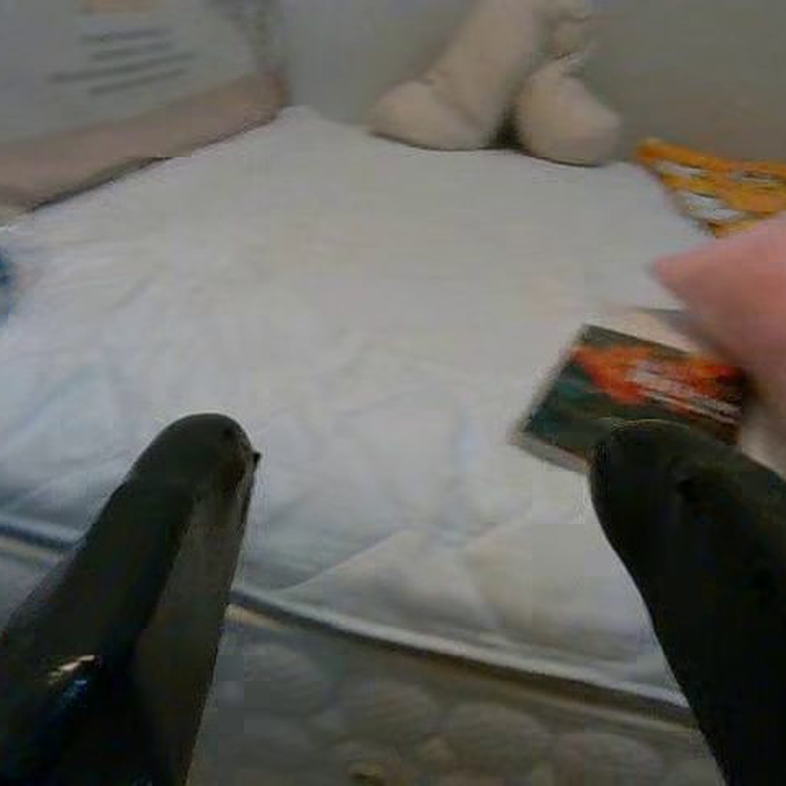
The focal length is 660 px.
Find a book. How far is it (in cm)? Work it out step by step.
Position in the image: (616, 377)
Edges: (542, 389), (740, 421)
Size in pixels = √((740 - 542)² + (421 - 389)²) = 201 px
True size ≈ 14.6 cm
Distance = focal length × true size / size in pixels = 660 × 14.6 / 201 = 47.9 cm
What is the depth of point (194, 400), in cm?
46.4
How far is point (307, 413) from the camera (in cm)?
46.3
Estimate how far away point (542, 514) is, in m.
0.41
